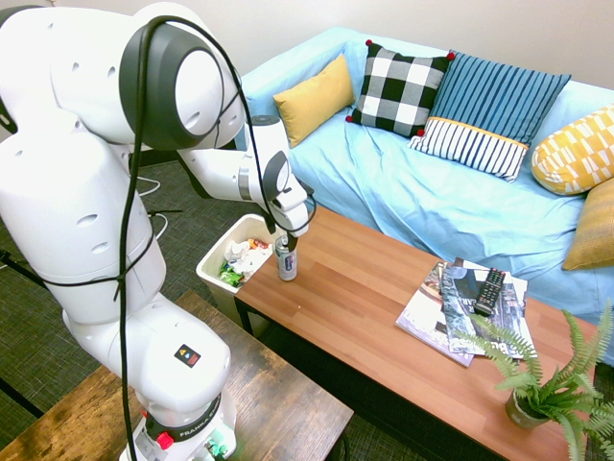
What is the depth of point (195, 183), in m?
0.724
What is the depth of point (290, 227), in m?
0.865
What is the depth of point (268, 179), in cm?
70.0
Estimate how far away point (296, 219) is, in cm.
83.3
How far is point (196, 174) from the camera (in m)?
0.694
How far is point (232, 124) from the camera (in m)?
0.503
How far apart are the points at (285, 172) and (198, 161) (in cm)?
17.0
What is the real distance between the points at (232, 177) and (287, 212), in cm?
16.0
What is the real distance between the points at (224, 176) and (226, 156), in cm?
4.2
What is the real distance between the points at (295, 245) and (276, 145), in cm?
29.8
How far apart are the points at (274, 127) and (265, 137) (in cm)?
3.0
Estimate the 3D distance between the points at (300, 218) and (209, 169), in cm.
22.8
